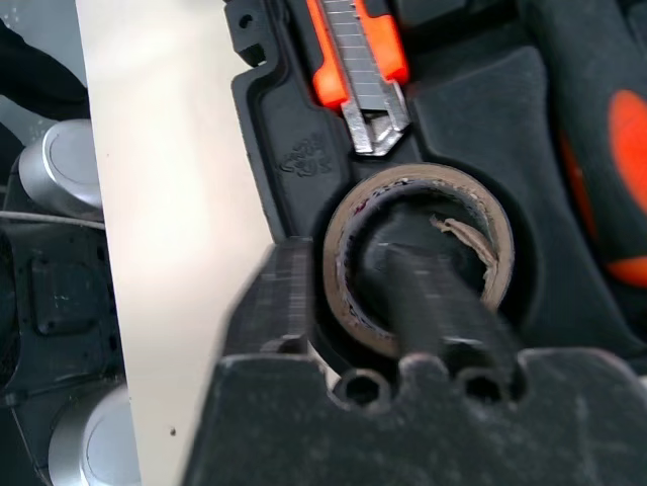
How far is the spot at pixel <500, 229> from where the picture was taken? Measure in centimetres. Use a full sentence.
The spot at pixel <500, 229> is at a depth of 9.9 centimetres.
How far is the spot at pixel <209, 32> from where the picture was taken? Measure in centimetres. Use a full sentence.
The spot at pixel <209, 32> is at a depth of 16.6 centimetres.
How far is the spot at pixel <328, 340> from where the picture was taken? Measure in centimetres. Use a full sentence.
The spot at pixel <328, 340> is at a depth of 10.7 centimetres.
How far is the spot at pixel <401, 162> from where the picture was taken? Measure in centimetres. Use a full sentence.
The spot at pixel <401, 162> is at a depth of 11.3 centimetres.
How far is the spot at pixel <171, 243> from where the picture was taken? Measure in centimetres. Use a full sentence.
The spot at pixel <171, 243> is at a depth of 15.6 centimetres.
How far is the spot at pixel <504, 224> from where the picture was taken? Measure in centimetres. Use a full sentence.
The spot at pixel <504, 224> is at a depth of 9.8 centimetres.
